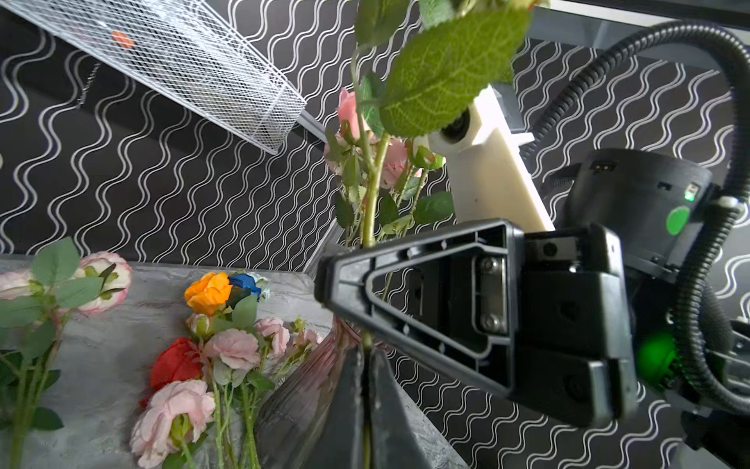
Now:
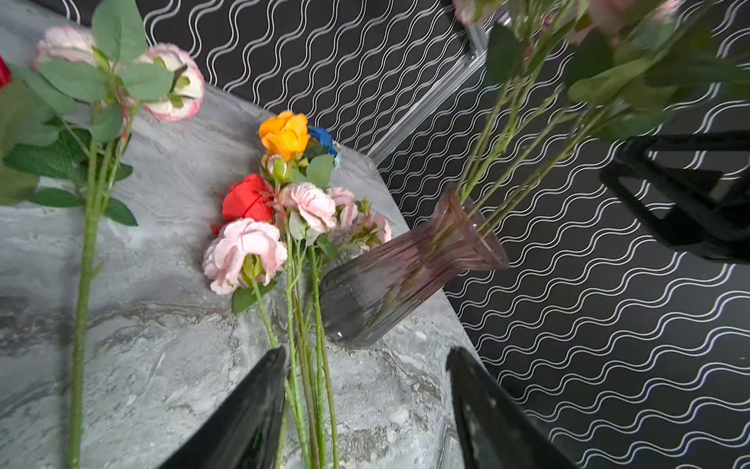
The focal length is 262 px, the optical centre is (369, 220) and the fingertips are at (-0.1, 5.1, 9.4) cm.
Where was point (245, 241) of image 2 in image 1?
[171, 405]
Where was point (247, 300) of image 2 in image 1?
[178, 464]
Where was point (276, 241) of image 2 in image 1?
[203, 394]
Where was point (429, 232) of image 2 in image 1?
[331, 342]
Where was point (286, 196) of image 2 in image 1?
[210, 349]
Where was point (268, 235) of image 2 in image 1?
[193, 392]
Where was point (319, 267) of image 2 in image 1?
[253, 404]
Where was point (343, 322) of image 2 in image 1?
[279, 451]
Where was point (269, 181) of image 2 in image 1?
[193, 340]
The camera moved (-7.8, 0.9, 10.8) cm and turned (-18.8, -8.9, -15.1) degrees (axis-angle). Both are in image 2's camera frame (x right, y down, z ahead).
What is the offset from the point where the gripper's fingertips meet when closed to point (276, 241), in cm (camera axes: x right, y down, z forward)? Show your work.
In image 1: (203, 394)
Lens distortion: small
With the camera's turn undone = (203, 394) rotated by (18.8, 8.9, 15.1) degrees = (249, 248)
Parallax in x = 249 - 276 = -27 px
Pixels from centre = 249 - 369 = -120 px
Depth = (focal length * move right - pixels from centre * move ahead) / parallax = (262 * (-7.8) - (-120) * 10.8) / (-27) = (-2043.6 - (-1296)) / (-27) = -747.6 / (-27) = 27.7 cm
Right of the camera ≈ -9.7 cm
Down from the camera ≈ 2.1 cm
Offset = (right, down, depth) - fingertips = (-9.7, 2.1, 27.7) - (-0.1, 5.1, 9.4) = (-9.6, -3.0, 18.3) cm
Is that point where the fingertips would close? no
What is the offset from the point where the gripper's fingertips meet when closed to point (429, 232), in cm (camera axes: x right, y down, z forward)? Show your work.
In image 1: (331, 342)
Lens distortion: small
With the camera's turn undone = (331, 342) rotated by (18.8, 8.9, 15.1) degrees = (357, 241)
Parallax in x = 357 - 429 = -72 px
Pixels from centre = 357 - 369 = -12 px
Depth = (focal length * move right - pixels from centre * move ahead) / parallax = (262 * (-7.8) - (-12) * 10.8) / (-72) = (-2043.6 - (-129.6)) / (-72) = -1914 / (-72) = 26.6 cm
Right of the camera = (x - centre x) * depth / focal length = (429 - 369) * 26.6 / 262 = 6.1 cm
Down from the camera = (y - centre y) * depth / focal length = (232 - 220) * 26.6 / 262 = 1.2 cm
Offset = (right, down, depth) - fingertips = (6.1, 1.2, 26.6) - (-0.1, 5.1, 9.4) = (6.2, -3.9, 17.2) cm
Is that point where the fingertips would close? no
